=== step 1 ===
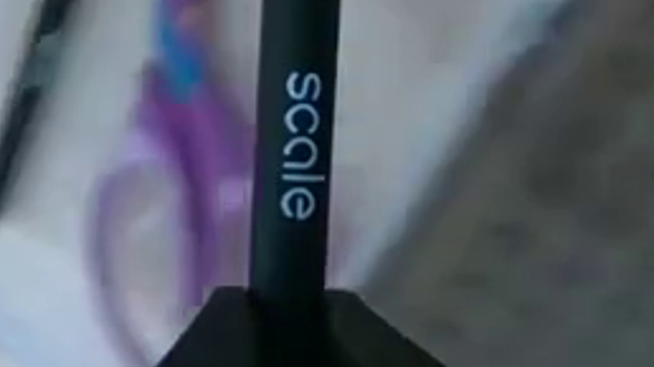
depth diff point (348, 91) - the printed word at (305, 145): 13.2 cm
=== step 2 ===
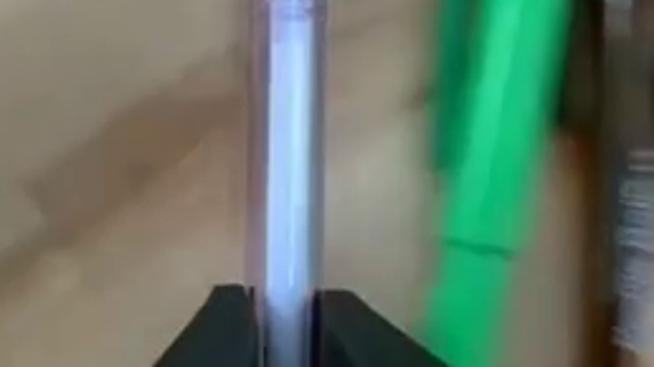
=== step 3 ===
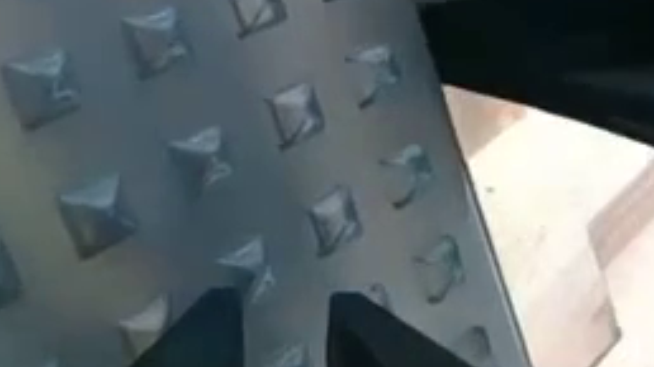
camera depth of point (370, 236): 15.3 cm
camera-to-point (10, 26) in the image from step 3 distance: 11.3 cm
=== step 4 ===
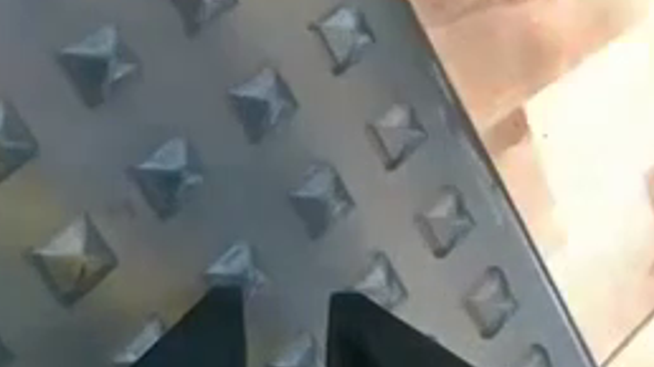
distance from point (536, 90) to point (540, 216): 3.3 cm
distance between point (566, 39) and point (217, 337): 17.1 cm
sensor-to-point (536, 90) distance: 22.4 cm
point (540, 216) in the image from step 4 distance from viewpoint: 22.4 cm
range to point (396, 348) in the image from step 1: 8.7 cm
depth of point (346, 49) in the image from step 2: 11.8 cm
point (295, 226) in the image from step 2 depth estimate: 10.6 cm
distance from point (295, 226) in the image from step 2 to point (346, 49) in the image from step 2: 2.8 cm
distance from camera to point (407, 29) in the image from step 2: 12.0 cm
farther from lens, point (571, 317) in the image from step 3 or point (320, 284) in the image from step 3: point (571, 317) in the image from step 3
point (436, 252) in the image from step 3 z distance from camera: 16.3 cm
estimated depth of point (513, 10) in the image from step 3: 15.2 cm
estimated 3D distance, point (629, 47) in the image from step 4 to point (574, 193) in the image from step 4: 4.9 cm
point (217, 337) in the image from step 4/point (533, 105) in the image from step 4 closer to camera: point (217, 337) in the image from step 4
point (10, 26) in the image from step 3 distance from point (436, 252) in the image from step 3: 9.0 cm
